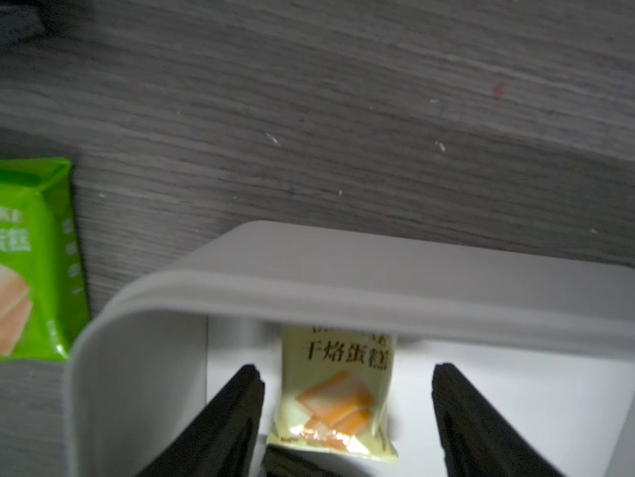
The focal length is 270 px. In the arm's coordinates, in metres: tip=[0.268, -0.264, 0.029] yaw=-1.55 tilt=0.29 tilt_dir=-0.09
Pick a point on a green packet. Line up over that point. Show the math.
Green packet: at (35, 333)
Going straight down, the gripper lands at: (339, 382)
Error right in the image ≈ -0.110 m
Error up in the image ≈ 0.016 m
Image right, in the arm's axes = (cos(yaw), sin(yaw)) = (cos(-1.55), sin(-1.55)) = (0.021, -1.000)
Image up, in the arm's axes = (-sin(yaw), cos(yaw)) = (1.000, 0.021)
Move = error right · image right + error up · image up = -0.110 · (0.021, -1.000) + 0.016 · (1.000, 0.021) = (0.014, 0.110) m
Goal = tip + move = (0.268, -0.264) + (0.014, 0.110) = (0.282, -0.154) m
Length of the move = √(0.014² + 0.110²) = 0.111 m
Lined up to begin with (within 0.02 m)? 0.111 ≥ 0.02, so no
